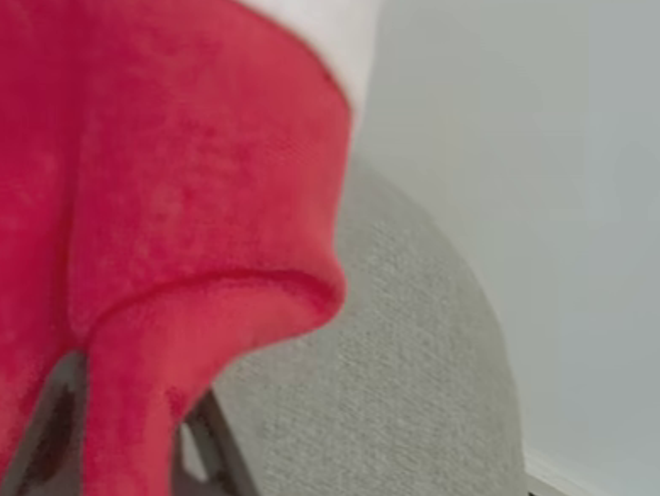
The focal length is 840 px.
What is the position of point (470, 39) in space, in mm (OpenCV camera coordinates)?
(60, -92, 405)

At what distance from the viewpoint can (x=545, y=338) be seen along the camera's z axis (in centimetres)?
56.0

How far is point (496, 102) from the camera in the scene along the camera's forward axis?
0.428 metres

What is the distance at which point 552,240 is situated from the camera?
49.3 centimetres

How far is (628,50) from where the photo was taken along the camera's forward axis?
1.338 ft

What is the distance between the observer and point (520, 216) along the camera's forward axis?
480mm

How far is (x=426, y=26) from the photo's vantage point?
40.0 cm

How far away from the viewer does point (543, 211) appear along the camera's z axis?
0.477 m

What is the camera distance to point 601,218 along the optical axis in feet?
1.578

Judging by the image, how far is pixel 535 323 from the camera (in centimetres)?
55.0
